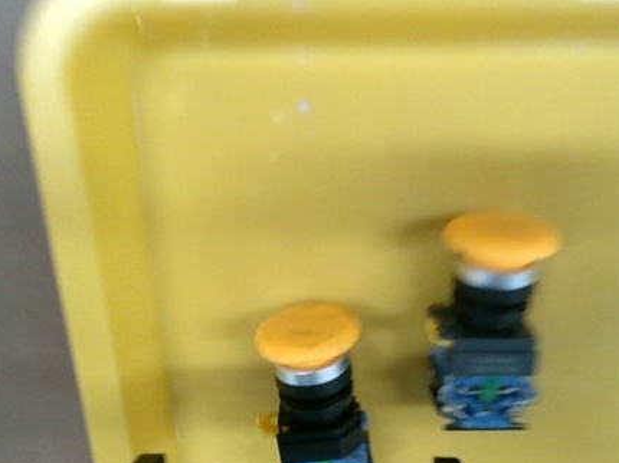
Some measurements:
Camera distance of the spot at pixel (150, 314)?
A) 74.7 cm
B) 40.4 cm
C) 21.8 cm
C) 21.8 cm
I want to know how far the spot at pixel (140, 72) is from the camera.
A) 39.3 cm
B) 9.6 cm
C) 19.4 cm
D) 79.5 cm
C) 19.4 cm
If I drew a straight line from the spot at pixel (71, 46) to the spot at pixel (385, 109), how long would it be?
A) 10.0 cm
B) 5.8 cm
A) 10.0 cm
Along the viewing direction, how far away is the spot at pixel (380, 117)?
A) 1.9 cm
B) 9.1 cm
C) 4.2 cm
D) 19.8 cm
D) 19.8 cm
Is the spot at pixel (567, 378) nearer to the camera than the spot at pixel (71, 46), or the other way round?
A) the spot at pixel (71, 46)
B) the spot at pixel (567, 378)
A) the spot at pixel (71, 46)
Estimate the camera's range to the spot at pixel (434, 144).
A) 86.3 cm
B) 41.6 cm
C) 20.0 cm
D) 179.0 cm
C) 20.0 cm
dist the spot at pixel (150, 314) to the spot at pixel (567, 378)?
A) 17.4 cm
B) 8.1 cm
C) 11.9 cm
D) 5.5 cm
A) 17.4 cm
